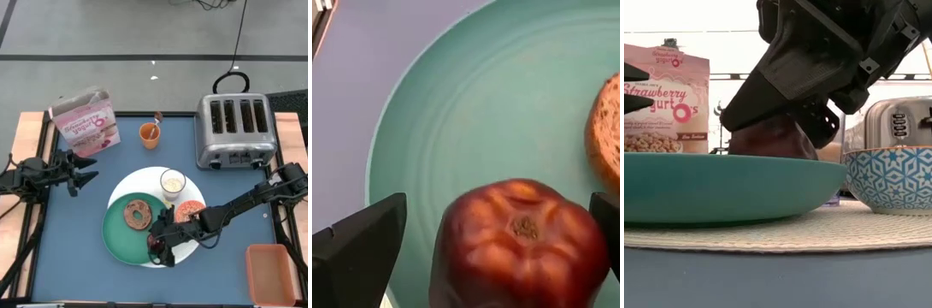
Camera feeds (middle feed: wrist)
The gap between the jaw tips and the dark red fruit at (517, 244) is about 3.9 cm.
